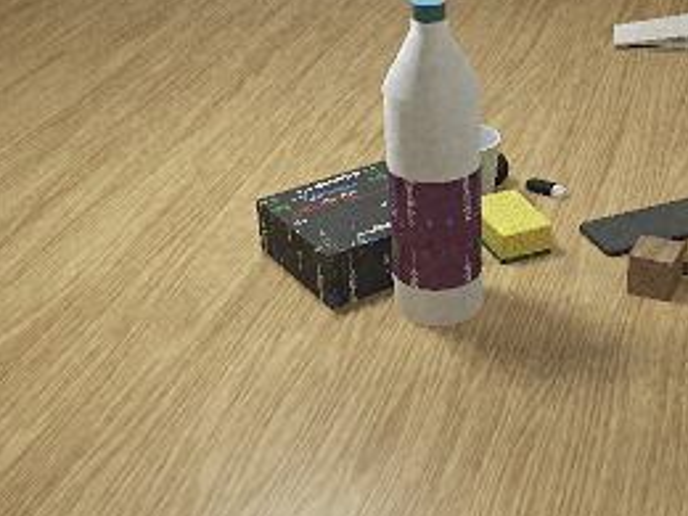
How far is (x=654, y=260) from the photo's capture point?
1.193 m

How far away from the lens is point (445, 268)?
1170 millimetres

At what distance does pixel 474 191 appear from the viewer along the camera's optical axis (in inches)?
45.30

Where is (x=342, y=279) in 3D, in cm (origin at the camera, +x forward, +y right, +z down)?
(123.1, 0.0, 2.1)

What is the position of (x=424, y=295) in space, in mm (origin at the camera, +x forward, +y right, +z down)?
(1188, 79, 36)

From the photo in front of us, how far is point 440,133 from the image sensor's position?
3.613ft

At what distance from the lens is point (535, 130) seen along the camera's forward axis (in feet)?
5.178

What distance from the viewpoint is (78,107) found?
5.691 ft

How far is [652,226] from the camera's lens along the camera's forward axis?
1.327 metres

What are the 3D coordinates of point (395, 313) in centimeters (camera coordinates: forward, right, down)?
(122.7, 5.2, 5.5)

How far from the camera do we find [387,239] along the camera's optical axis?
1.240m

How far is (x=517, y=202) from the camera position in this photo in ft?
4.376
